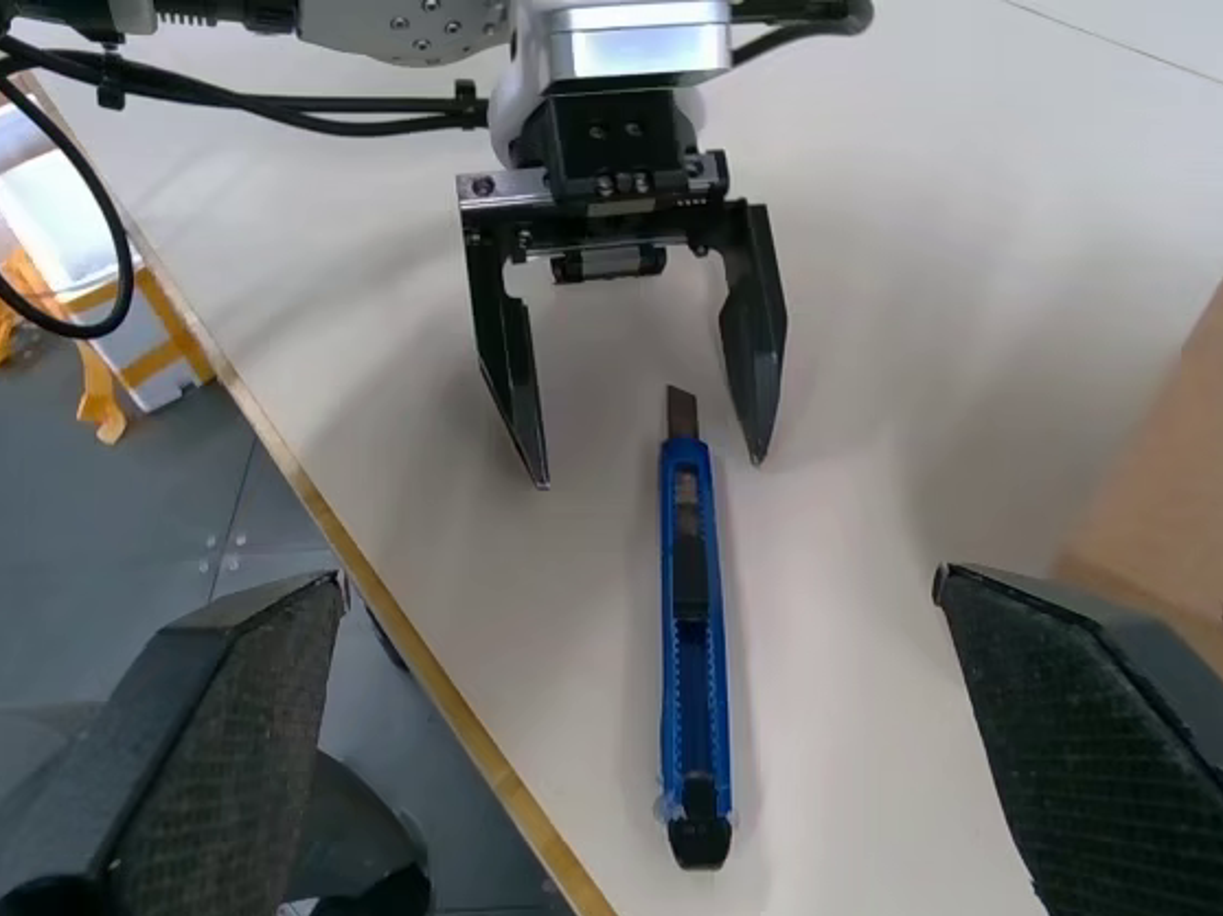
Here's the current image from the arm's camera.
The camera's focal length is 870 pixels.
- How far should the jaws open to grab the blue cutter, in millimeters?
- 14 millimeters
